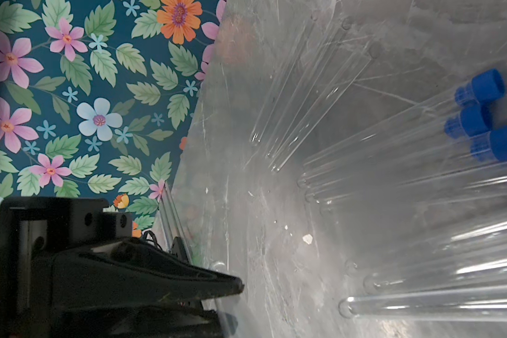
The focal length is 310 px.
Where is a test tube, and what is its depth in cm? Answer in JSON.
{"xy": [484, 89], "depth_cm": 16.3}
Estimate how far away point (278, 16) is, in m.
0.406
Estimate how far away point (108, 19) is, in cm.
60.4
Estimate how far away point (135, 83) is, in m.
0.662
